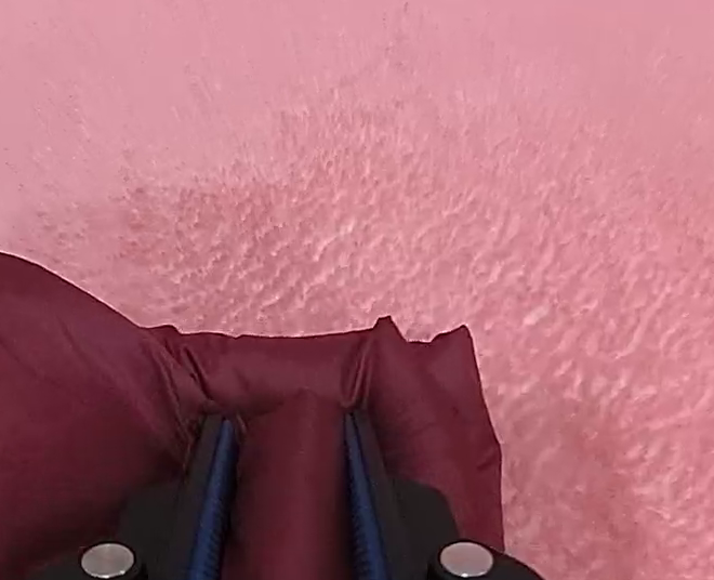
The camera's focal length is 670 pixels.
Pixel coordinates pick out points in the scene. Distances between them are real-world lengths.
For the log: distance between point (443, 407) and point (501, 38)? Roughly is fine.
14 cm
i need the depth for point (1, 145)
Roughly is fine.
23 cm
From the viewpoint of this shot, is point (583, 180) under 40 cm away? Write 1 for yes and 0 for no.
1
